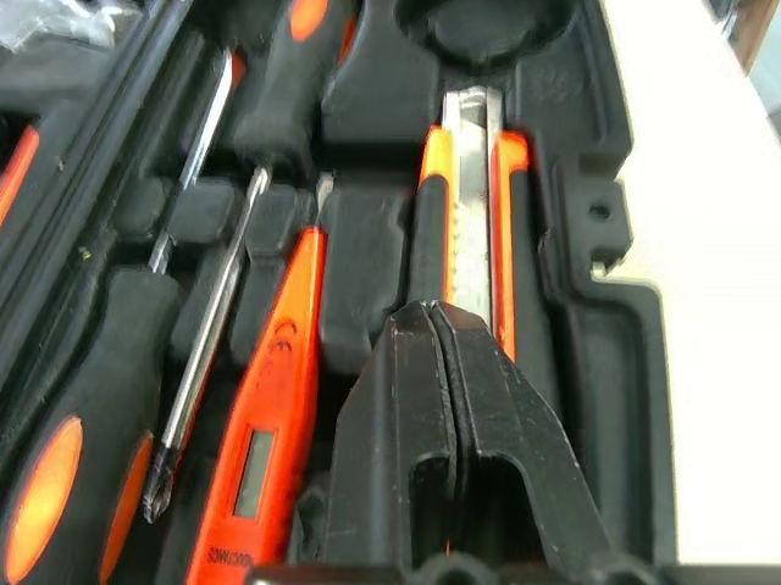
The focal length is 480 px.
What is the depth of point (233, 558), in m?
0.086
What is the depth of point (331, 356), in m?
0.107
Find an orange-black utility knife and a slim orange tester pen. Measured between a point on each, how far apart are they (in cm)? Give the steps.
Orange-black utility knife: pixel (470, 219), depth ≈ 11.9 cm
Slim orange tester pen: pixel (273, 416), depth ≈ 9.7 cm
Gap across the image ≈ 6.1 cm
Depth gap = 11.9 - 9.7 = 2.2 cm
Straight-line distance = sqrt(gap across the image^2 + depth gap^2) = sqrt(6.1^2 + 2.2^2) = 6.5 cm
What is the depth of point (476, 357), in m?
0.076
